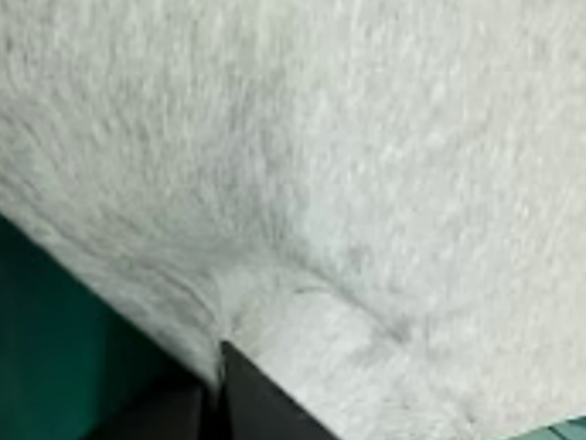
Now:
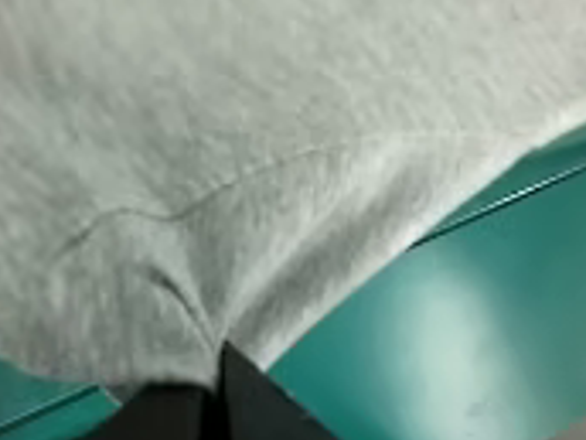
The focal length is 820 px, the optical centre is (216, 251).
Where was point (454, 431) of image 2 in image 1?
out of view
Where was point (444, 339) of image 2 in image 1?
out of view
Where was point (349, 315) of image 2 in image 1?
out of view
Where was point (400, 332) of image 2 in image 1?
out of view
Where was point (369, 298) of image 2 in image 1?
out of view
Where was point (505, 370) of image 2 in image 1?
out of view
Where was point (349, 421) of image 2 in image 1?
out of view
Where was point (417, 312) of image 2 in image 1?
out of view
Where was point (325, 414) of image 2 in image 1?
out of view
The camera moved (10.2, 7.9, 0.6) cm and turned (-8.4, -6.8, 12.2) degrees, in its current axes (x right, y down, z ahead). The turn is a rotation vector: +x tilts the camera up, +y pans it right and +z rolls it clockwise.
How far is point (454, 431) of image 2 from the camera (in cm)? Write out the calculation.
In image 1: out of view, so can't triangulate
Estimated depth ≈ 45.7 cm
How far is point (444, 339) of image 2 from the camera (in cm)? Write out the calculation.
In image 1: out of view, so can't triangulate
Estimated depth ≈ 42.8 cm
